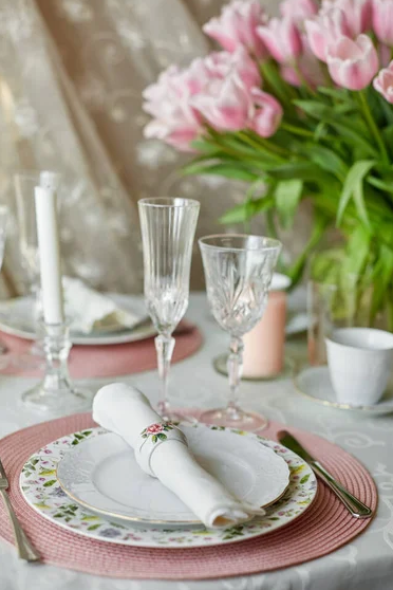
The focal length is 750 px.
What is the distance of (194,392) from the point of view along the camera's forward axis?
1087 millimetres

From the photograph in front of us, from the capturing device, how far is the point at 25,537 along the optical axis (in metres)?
0.64

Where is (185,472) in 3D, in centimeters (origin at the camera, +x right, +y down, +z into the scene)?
(-1, 16, 67)

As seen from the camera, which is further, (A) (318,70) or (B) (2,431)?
(A) (318,70)

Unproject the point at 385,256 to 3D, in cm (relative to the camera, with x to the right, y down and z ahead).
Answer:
(30, -6, 120)

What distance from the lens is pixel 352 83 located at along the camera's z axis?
1035 mm

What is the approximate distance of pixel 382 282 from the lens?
1.22m

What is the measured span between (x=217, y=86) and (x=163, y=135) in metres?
0.14

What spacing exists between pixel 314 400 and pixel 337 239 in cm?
85

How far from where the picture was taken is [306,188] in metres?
1.28

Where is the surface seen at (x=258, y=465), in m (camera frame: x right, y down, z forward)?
(0.06, 0.17, 0.76)

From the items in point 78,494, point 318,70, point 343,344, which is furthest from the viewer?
point 318,70

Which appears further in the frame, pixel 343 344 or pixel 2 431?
pixel 343 344

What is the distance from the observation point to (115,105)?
5.60ft

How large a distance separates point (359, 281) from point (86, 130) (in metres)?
0.79

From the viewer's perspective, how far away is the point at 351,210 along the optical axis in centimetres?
124

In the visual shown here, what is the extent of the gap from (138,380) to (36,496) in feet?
1.40

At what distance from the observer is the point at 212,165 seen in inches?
52.3

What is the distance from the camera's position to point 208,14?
1705mm

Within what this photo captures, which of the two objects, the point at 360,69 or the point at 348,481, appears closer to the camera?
the point at 348,481

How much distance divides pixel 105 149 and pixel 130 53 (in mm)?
222

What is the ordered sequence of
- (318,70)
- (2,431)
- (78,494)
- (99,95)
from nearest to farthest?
(78,494), (2,431), (318,70), (99,95)

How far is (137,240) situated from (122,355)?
2.09 ft
